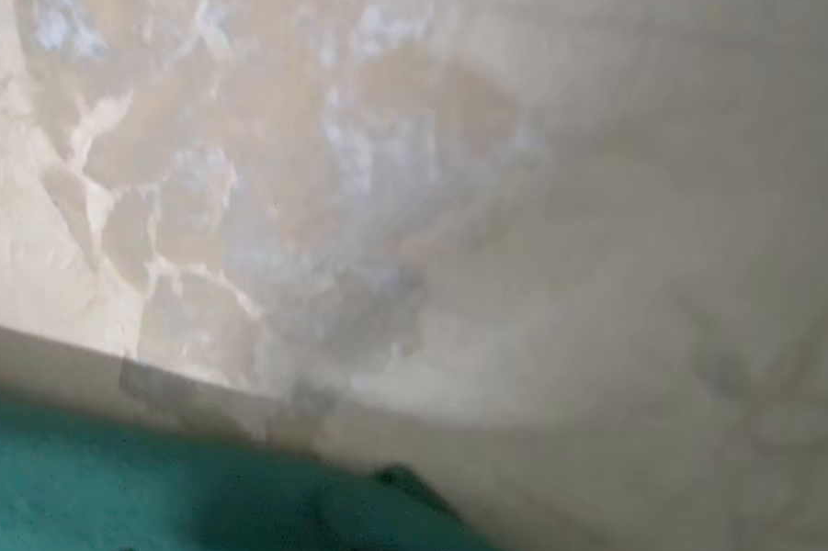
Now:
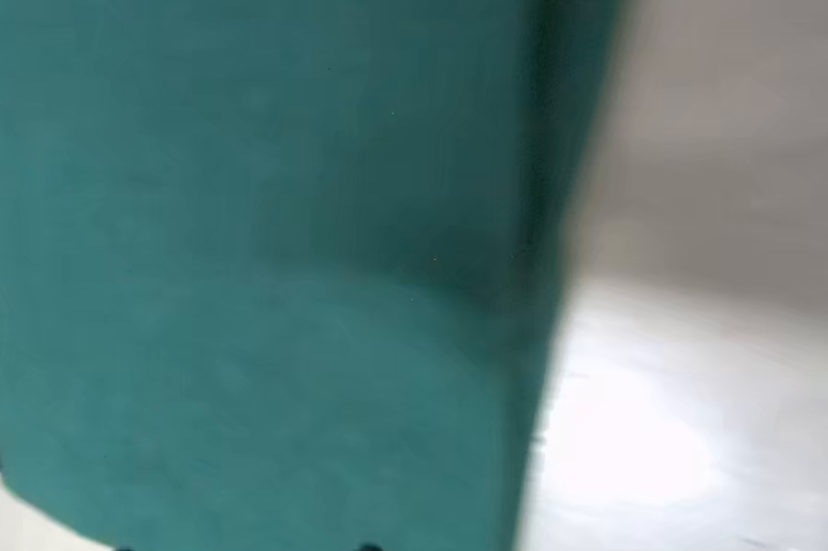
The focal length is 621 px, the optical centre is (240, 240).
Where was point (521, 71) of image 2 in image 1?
out of view
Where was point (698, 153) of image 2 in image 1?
out of view
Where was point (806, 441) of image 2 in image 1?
out of view
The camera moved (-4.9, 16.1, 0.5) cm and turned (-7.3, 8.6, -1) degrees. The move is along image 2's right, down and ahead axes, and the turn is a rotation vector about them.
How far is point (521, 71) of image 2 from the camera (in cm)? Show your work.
In image 1: out of view, so can't triangulate
Depth ≈ 12.0 cm
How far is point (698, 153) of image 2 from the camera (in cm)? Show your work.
In image 1: out of view, so can't triangulate
Depth ≈ 11.7 cm
